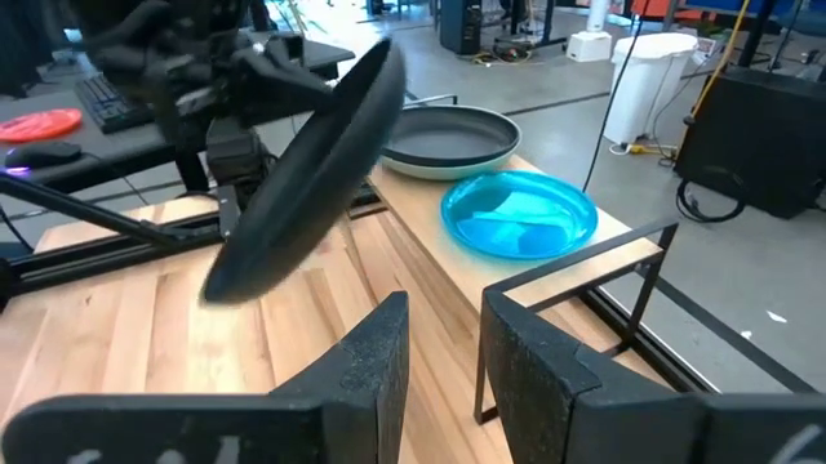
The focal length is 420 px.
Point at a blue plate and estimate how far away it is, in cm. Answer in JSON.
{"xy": [518, 213], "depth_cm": 44.3}
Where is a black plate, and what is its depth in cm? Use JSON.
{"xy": [445, 135], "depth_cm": 55.3}
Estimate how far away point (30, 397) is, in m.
0.462
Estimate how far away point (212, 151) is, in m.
0.591
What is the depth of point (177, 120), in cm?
27.7
